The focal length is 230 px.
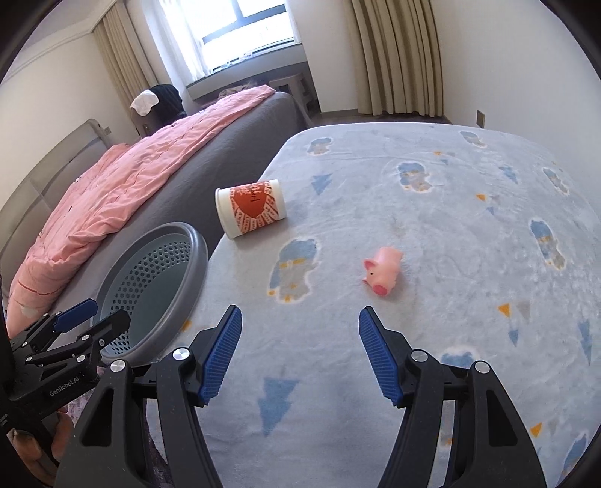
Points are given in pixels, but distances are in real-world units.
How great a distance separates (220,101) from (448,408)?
50.25 inches

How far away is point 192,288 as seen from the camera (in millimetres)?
254

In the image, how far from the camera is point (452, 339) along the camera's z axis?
15.8 cm

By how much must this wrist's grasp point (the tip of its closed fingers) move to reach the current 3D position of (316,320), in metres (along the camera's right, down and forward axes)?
(0.013, 0.027, 0.078)

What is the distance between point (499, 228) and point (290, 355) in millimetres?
285

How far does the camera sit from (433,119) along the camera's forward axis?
1.386m

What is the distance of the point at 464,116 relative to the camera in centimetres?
97.9

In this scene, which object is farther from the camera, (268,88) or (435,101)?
(435,101)

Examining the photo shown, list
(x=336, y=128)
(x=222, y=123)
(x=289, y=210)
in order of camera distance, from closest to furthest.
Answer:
1. (x=289, y=210)
2. (x=336, y=128)
3. (x=222, y=123)

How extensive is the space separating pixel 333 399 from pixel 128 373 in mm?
151

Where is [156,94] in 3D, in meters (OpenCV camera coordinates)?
(-1.228, -1.330, 1.313)

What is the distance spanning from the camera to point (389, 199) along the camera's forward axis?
0.288m

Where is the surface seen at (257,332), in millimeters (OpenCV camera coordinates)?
(-42, 79, 212)

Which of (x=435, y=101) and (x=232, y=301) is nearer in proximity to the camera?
(x=232, y=301)

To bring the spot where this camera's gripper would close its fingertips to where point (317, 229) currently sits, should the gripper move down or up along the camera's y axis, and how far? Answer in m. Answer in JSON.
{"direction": "up", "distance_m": 0.063}

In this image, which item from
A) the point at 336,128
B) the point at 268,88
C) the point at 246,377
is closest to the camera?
the point at 246,377

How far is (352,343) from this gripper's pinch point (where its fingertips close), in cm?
8.1

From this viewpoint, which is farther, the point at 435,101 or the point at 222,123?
the point at 435,101

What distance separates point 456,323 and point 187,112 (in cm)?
281.8

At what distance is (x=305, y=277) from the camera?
9.51 inches

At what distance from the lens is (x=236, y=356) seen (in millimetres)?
200

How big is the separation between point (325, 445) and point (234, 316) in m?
0.130

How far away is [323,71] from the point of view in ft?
4.860

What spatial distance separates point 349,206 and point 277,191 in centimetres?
9.7

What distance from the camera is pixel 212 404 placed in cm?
16.9

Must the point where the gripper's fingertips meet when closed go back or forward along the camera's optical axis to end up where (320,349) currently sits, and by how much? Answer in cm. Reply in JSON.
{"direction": "forward", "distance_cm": 5.8}

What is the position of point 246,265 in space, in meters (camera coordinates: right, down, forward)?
(-0.066, 0.017, 0.275)
